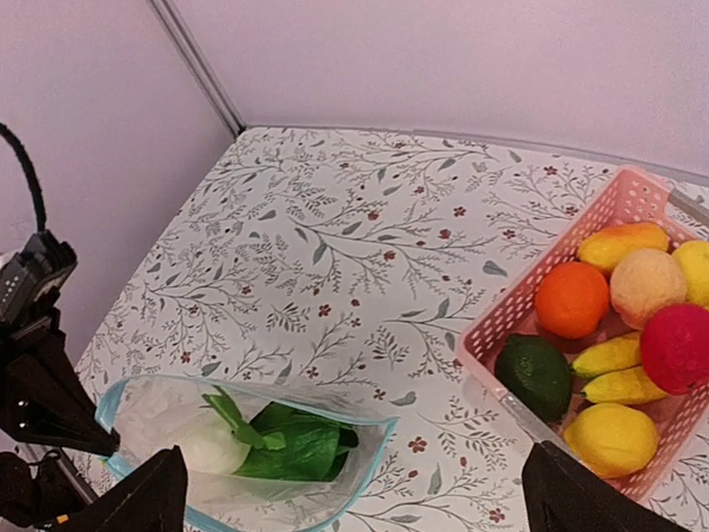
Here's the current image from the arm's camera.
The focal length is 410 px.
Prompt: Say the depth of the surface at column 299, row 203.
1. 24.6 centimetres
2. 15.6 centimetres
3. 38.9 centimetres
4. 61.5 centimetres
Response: 4. 61.5 centimetres

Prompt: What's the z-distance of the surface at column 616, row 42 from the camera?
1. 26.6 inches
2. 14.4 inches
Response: 2. 14.4 inches

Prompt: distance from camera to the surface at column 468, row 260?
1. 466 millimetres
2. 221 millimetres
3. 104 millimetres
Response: 1. 466 millimetres

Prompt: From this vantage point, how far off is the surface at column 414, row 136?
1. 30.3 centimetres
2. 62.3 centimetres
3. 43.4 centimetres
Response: 2. 62.3 centimetres

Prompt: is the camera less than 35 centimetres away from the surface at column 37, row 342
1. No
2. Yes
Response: 2. Yes

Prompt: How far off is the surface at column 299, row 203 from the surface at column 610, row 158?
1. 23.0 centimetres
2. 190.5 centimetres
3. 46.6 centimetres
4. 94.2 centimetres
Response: 3. 46.6 centimetres

